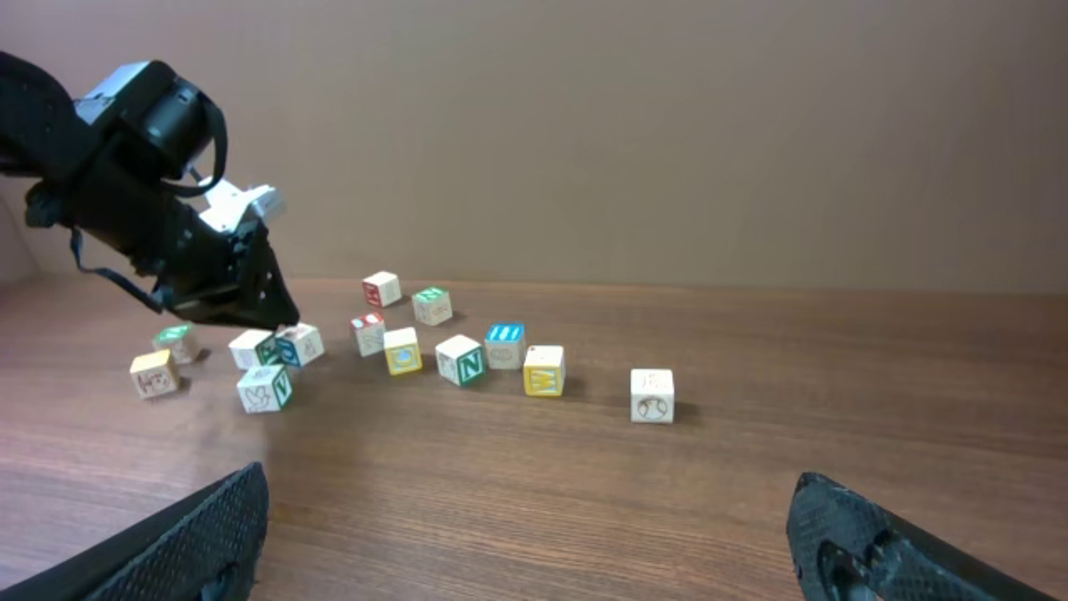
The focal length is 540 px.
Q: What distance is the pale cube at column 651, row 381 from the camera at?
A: 39.8 cm.
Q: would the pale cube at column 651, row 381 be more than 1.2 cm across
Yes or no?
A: Yes.
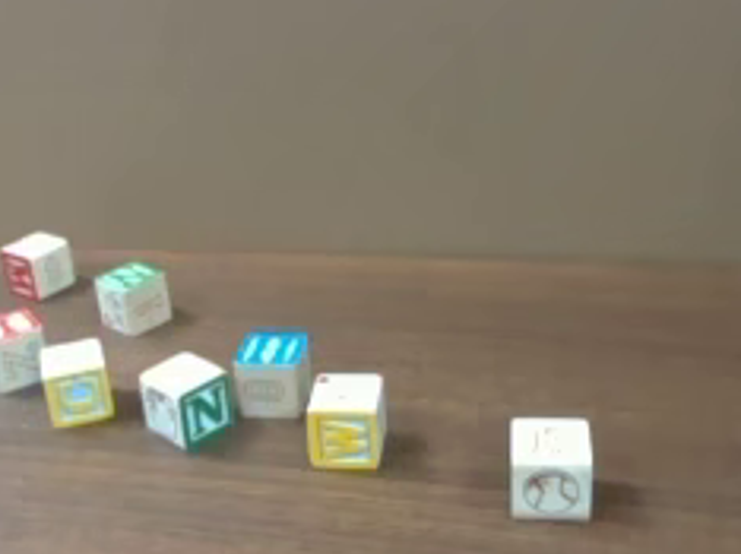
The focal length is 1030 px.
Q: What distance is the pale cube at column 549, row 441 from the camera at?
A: 39.8 cm.
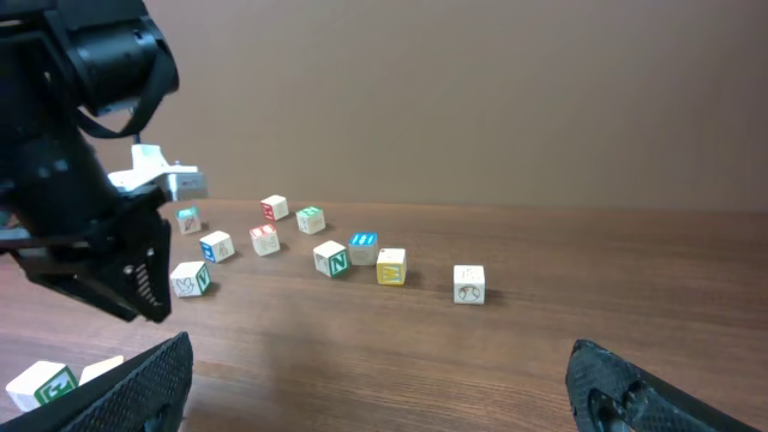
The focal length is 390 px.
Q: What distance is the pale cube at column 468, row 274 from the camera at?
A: 39.7 cm.
